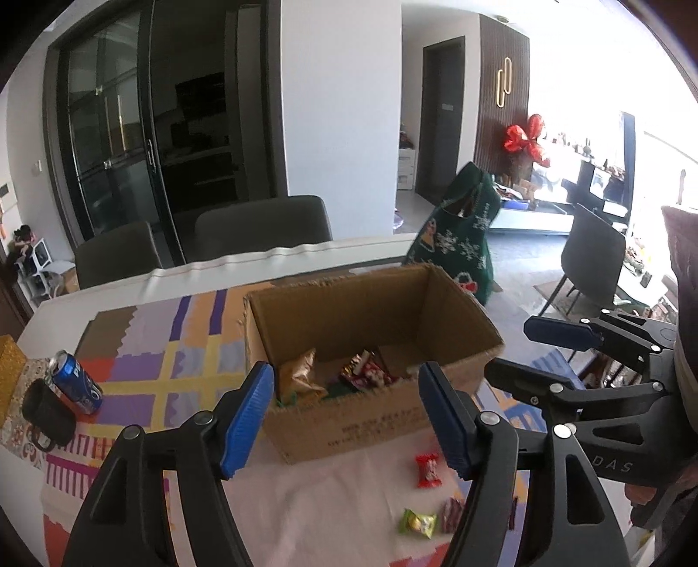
(1) how far apart the small red candy @ x=428, y=469 and the gold packet @ x=299, y=371
Reply in plain English.
Solution: The distance from the small red candy @ x=428, y=469 to the gold packet @ x=299, y=371 is 19.5 cm.
(2) how far apart the purple packet @ x=452, y=515 and the open cardboard box @ x=371, y=419
Reply in plain English.
Solution: The distance from the purple packet @ x=452, y=515 to the open cardboard box @ x=371, y=419 is 16.2 cm.
(3) how far apart point x=559, y=204 and the patchwork cloth @ x=175, y=367
Reply in plain English.
Solution: The distance from point x=559, y=204 to the patchwork cloth @ x=175, y=367 is 381.7 cm.
(4) how far apart point x=268, y=186 and point x=139, y=179
Reply in plain English.
Solution: The distance from point x=268, y=186 to point x=139, y=179 is 216.7 cm.
(5) how far apart point x=412, y=392 and point x=176, y=269
Reply in plain English.
Solution: The distance from point x=412, y=392 to point x=176, y=269 is 65.7 cm.
